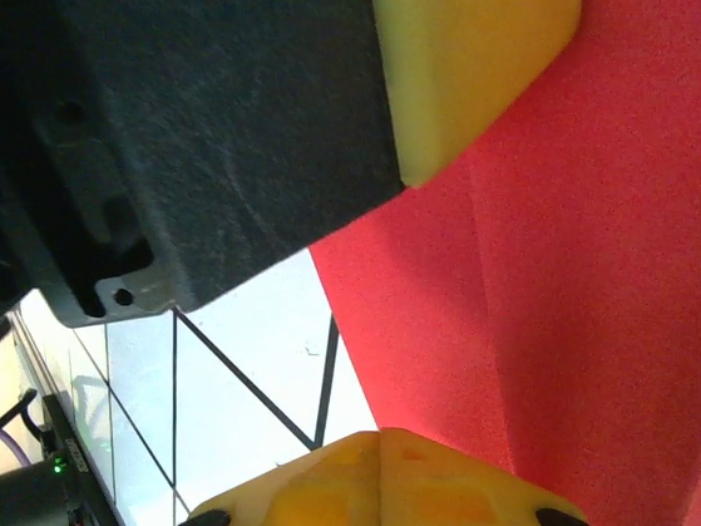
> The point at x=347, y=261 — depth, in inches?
Approx. 5 inches
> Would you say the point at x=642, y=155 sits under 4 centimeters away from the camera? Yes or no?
No
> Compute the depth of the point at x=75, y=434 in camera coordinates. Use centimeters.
Approx. 42 centimeters
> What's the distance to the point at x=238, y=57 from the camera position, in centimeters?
Approx. 5 centimeters
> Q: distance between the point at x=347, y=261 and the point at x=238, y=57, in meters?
Approx. 0.07 meters
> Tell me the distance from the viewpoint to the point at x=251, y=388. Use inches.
Approx. 7 inches
